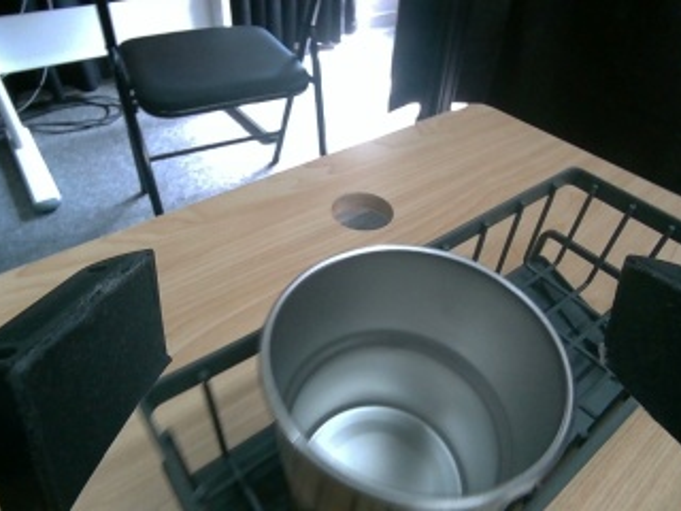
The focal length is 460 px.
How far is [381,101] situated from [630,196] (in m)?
1.778

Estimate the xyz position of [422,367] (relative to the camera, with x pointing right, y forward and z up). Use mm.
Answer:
(29, 164, -40)

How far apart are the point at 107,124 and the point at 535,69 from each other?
144.8cm

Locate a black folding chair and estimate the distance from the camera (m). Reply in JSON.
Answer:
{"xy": [207, 69], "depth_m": 0.980}

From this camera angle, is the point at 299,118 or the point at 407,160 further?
the point at 299,118

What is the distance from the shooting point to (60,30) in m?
1.381

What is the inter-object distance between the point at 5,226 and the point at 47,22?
0.621 m

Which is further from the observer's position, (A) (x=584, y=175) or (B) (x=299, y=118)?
(B) (x=299, y=118)

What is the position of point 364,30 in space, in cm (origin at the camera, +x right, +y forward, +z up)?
(13.5, 251.6, 122.7)

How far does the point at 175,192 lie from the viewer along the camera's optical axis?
1.360 metres

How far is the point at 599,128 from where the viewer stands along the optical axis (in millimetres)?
1245

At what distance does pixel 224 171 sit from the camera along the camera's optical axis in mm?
1451

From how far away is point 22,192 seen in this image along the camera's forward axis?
1.352m

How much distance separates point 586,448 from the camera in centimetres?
22.0

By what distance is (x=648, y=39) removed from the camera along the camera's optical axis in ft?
3.510

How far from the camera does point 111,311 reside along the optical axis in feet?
0.230

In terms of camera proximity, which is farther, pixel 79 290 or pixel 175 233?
pixel 175 233

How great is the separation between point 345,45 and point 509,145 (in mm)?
2134

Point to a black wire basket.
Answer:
(571, 228)

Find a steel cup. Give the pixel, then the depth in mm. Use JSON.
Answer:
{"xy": [416, 369], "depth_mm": 165}
